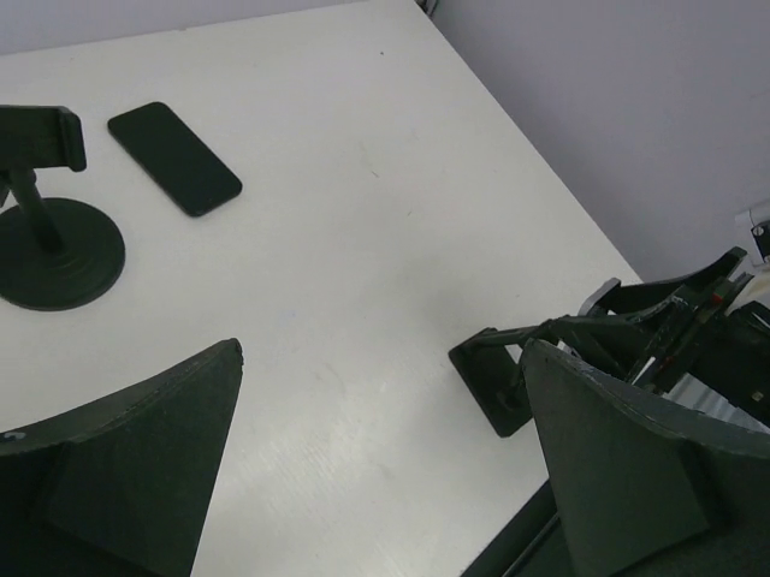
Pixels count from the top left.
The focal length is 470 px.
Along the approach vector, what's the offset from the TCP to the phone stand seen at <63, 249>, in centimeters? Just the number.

21.5

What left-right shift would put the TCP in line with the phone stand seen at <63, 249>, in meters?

0.289 to the left

